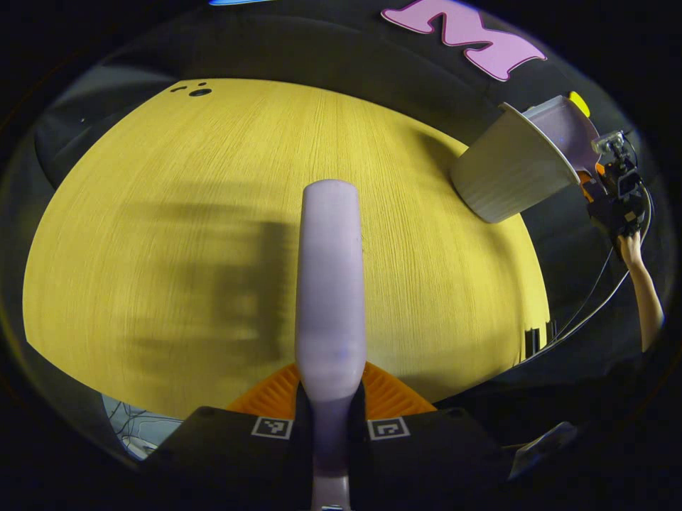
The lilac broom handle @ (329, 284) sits 116 mm from the camera.
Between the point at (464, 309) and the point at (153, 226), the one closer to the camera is the point at (153, 226).
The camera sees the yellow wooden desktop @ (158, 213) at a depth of 185 mm.
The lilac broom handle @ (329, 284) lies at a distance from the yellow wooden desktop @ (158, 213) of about 217 mm.
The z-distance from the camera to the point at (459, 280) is 309 mm.
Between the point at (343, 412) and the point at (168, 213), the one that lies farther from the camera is the point at (168, 213).
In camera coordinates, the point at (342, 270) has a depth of 120 mm.
